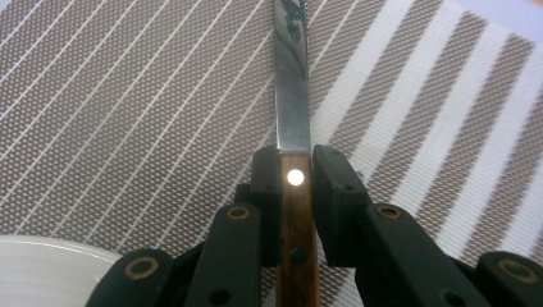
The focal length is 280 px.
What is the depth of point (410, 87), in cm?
12.3
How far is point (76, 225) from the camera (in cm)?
11.3
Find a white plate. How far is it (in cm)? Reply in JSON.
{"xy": [53, 269], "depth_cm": 7.6}
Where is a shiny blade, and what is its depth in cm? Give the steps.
Pixel: (291, 22)
Opposite edges: (276, 77), (308, 76)
Apparent span = sqrt((308 - 276)^2 + (77 - 76)^2) = 32 px
Physical span: about 1.1 cm
Distance = focal length * physical span / apparent span = 280 * 1.1 / 32 = 9.6 cm
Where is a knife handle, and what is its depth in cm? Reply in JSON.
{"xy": [296, 269], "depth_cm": 8.3}
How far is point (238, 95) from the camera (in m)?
0.123
